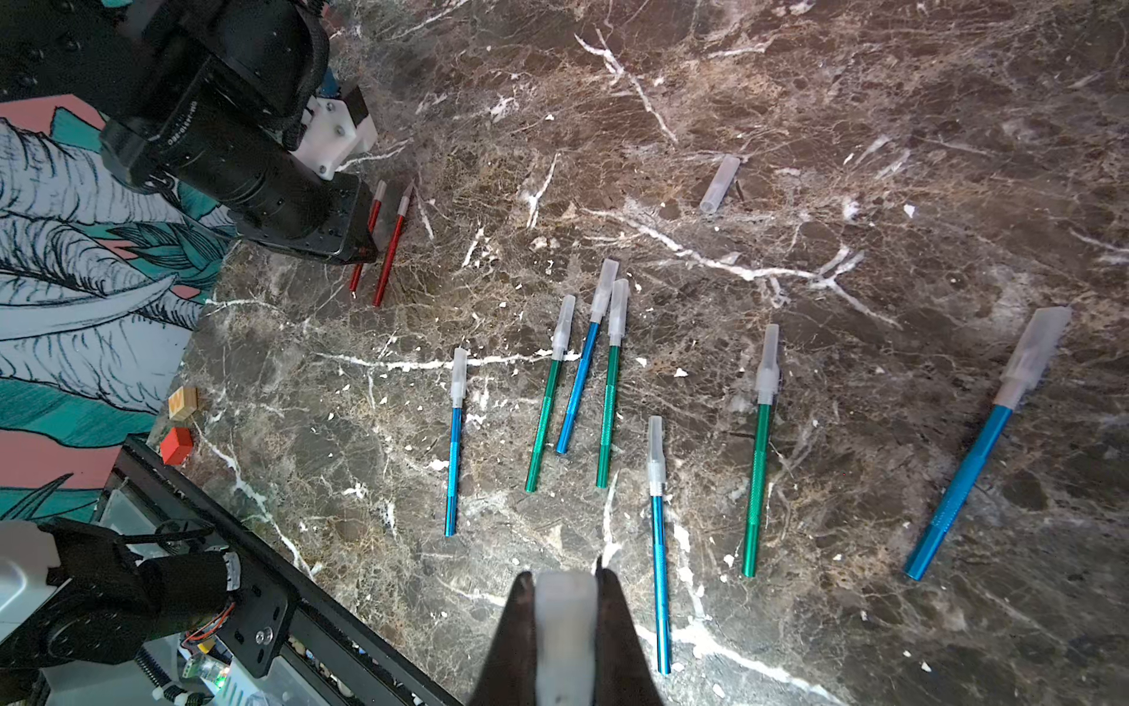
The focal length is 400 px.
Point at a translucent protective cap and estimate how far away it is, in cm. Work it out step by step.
Location: (609, 268)
Endpoints: (594, 322), (611, 259)
Apparent size = √((611 − 594)² + (322 − 259)²) = 65 px
Real size ≈ 4.8 cm
Distance = focal length × real size / apparent size = 400 × 4.8 / 65 = 29.5 cm
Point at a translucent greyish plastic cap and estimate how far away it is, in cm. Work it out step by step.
Location: (617, 319)
Endpoints: (614, 346), (621, 279)
Apparent size = √((621 − 614)² + (346 − 279)²) = 67 px
Real size ≈ 4.8 cm
Distance = focal length × real size / apparent size = 400 × 4.8 / 67 = 28.7 cm
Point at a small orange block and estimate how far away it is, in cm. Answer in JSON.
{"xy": [178, 442], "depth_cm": 47.1}
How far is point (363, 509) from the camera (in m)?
0.356
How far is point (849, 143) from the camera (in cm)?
26.5
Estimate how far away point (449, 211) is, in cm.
39.9
